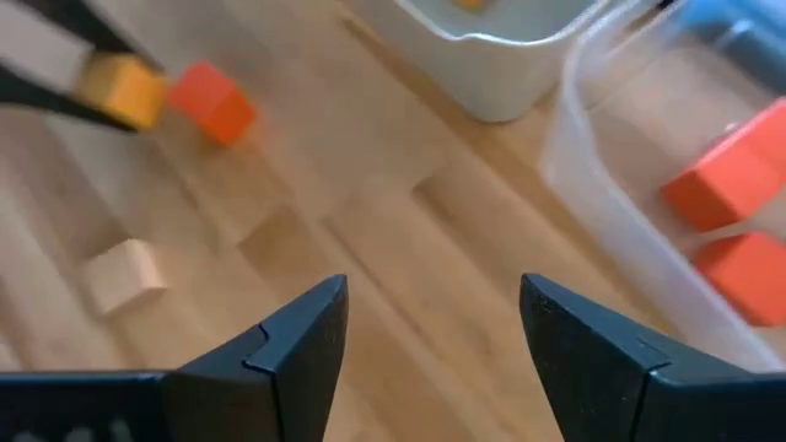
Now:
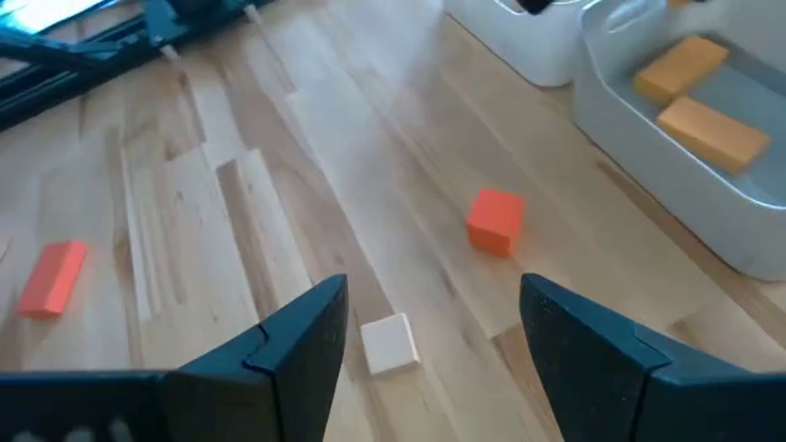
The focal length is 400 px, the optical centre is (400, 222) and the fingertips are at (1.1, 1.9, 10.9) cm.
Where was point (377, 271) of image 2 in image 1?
[104, 194]
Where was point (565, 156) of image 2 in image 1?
[306, 17]
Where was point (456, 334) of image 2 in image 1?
[201, 248]
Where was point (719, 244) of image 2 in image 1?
[455, 94]
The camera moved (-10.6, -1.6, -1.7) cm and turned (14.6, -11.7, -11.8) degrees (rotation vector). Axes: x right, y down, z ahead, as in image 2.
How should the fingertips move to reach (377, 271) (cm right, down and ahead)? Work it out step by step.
In image 1: (104, 194)
Lens distortion: small
With the camera's turn undone = (104, 194) rotated by (-14.6, 11.7, 11.8) degrees = (216, 248)
Shift in x = 216 - 377 = -161 px
Pixels from centre = 216 - 400 = -184 px
Depth = (focal length * move right - pixels from centre * move ahead) / shift = (400 * (-10.6) - (-184) * (-1.7)) / (-161) = (-4240 - 312.8) / (-161) = -4552.8 / (-161) = 28.3 cm
Right of the camera = (x - centre x) * depth / focal length = (377 - 400) * 28.3 / 400 = -1.6 cm
Down from the camera = (y - centre y) * depth / focal length = (271 - 222) * 28.3 / 400 = 3.5 cm
Offset = (right, down, depth) - fingertips = (-1.6, 3.5, 28.3) - (1.1, 1.9, 10.9) = (-2.7, 1.6, 17.4) cm
Would the fingertips close on that exact spot? no
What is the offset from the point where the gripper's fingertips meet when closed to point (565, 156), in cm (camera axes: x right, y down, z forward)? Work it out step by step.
In image 1: (306, 17)
Lens distortion: small
With the camera's turn undone = (306, 17) rotated by (-14.6, 11.7, 11.8) degrees = (423, 130)
Shift in x = 423 - 565 = -142 px
Pixels from centre = 423 - 400 = 23 px
Depth = (focal length * move right - pixels from centre * move ahead) / shift = (400 * (-10.6) - 23 * (-1.7)) / (-142) = (-4240 - (-39.1)) / (-142) = -4200.9 / (-142) = 29.6 cm
Right of the camera = (x - centre x) * depth / focal length = (565 - 400) * 29.6 / 400 = 12.2 cm
Down from the camera = (y - centre y) * depth / focal length = (156 - 222) * 29.6 / 400 = -4.9 cm
Offset = (right, down, depth) - fingertips = (12.2, -4.9, 29.6) - (1.1, 1.9, 10.9) = (11.1, -6.8, 18.7) cm
Would the fingertips close on that exact spot? no
